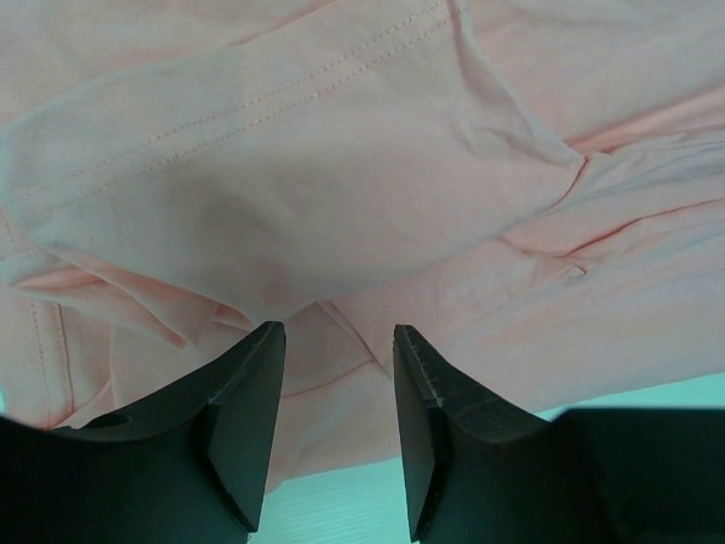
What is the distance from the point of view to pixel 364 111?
163mm

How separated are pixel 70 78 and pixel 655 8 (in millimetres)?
213

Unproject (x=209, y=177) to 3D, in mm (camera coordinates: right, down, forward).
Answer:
(-50, -31, 158)

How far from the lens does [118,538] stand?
54mm

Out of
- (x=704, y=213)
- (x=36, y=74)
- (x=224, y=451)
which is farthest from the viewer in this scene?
(x=704, y=213)

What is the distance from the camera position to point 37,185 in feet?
0.501

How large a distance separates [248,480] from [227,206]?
9.2 cm

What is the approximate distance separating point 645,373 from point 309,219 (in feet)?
0.632

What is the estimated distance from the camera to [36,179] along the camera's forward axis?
15.3 centimetres

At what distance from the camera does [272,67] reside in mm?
154

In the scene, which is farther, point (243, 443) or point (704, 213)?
point (704, 213)

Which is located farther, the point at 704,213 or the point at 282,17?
the point at 704,213

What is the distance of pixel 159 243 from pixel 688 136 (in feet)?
0.728

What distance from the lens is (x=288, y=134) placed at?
160 millimetres

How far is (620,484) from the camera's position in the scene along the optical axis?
0.031 metres

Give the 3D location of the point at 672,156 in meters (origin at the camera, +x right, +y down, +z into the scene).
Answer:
(0.136, -0.050, 0.212)

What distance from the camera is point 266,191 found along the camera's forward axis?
0.163 m

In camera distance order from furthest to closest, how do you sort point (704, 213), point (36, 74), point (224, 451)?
point (704, 213), point (36, 74), point (224, 451)

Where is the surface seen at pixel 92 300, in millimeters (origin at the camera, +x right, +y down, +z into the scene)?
(-92, 10, 161)

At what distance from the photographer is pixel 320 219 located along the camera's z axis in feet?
0.557

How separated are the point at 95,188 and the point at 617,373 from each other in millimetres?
245

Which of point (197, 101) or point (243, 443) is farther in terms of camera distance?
point (197, 101)

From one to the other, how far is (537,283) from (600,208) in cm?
4.4
